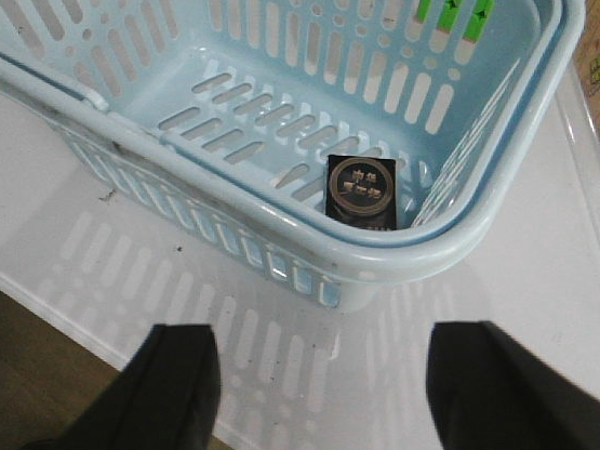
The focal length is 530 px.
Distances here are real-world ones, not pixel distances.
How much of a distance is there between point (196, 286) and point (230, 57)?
217 mm

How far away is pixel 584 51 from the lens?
482 millimetres

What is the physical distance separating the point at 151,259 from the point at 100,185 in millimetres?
80

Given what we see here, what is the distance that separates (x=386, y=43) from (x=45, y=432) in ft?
3.264

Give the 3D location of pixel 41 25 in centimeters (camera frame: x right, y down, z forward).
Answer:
(-16.4, -12.7, 34.4)

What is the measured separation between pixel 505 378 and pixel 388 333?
0.305 metres

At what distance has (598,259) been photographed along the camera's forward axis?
42.2 centimetres

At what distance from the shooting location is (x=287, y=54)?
1.494 ft

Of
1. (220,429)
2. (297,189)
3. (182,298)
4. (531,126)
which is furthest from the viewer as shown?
(297,189)

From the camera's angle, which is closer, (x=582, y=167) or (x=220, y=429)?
(x=220, y=429)

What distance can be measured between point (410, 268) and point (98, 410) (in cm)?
15.2

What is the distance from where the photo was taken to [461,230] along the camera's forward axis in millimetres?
219

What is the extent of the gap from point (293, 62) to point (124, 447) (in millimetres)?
418

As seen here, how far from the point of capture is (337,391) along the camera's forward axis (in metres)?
0.373

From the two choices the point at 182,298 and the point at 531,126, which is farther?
the point at 182,298

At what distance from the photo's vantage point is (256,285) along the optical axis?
15.90 inches

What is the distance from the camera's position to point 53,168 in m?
0.442

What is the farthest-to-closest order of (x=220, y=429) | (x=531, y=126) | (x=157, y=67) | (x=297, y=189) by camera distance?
(x=157, y=67)
(x=297, y=189)
(x=220, y=429)
(x=531, y=126)

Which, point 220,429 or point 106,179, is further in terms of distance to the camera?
point 106,179

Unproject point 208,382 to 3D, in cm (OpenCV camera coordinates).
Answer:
(-1.7, 2.9, 10.0)

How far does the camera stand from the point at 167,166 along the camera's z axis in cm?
23.3

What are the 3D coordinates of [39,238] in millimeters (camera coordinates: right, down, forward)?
(-199, 10, 415)

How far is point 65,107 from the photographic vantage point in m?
0.244
